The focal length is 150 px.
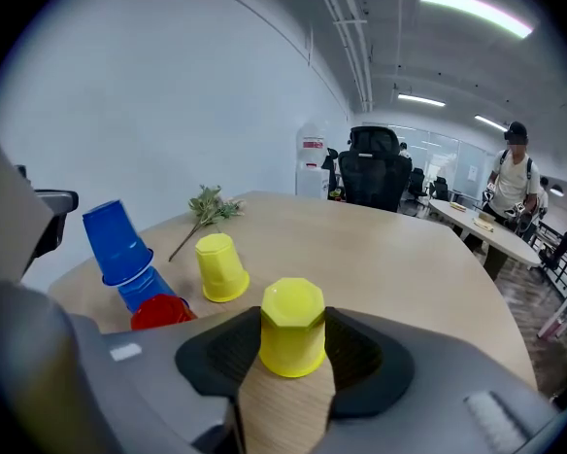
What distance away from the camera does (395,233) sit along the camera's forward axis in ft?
1.166

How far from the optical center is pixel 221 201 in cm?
46.0

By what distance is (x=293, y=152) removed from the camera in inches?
54.10

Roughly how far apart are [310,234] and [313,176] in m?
1.219

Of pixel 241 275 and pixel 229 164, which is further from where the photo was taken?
pixel 229 164

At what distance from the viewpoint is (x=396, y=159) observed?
2.137 ft

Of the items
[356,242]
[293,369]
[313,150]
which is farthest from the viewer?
[313,150]

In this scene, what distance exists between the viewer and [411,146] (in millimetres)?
3194

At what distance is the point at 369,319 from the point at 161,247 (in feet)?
1.410

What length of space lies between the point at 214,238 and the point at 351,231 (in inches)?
13.02

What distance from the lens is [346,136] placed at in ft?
10.522

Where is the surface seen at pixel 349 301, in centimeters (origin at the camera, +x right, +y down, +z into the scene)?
(9.1, 10.4, 17.7)

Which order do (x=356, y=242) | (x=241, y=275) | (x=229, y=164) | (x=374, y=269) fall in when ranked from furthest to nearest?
(x=229, y=164) → (x=356, y=242) → (x=374, y=269) → (x=241, y=275)

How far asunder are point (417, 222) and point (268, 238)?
55.6 cm

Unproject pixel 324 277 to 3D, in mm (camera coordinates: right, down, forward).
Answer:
(67, 82, 223)

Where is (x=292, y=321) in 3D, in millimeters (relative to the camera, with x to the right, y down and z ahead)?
(6, 64, 89)

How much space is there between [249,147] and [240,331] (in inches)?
40.84

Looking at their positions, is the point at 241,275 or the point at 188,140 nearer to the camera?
the point at 241,275

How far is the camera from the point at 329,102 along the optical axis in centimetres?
193.7

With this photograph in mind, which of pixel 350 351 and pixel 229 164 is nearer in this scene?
pixel 350 351

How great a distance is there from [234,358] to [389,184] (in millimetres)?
1016

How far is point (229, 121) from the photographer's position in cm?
72.9

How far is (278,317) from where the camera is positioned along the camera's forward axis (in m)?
0.091
